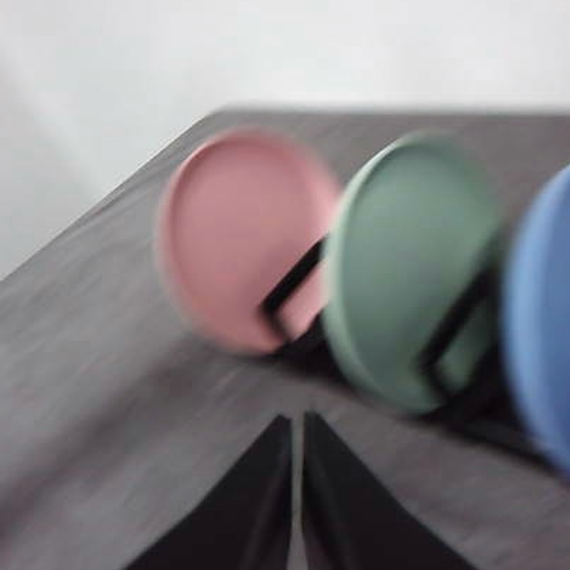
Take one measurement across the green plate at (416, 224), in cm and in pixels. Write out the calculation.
Real size ≈ 18.9 cm
Edges: (359, 388), (449, 141)
Size in pixels = √((449 - 359)² + (388 - 141)²) = 263 px
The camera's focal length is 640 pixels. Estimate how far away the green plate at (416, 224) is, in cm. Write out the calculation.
Depth = focal length · real size / size in pixels = 640 · 18.9 / 263 = 46.0 cm
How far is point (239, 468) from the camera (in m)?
0.098
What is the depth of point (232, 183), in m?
0.577
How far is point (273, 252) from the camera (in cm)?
60.4
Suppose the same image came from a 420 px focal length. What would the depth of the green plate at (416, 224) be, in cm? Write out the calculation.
Depth = focal length · real size / size in pixels = 420 · 18.9 / 263 = 30.2 cm
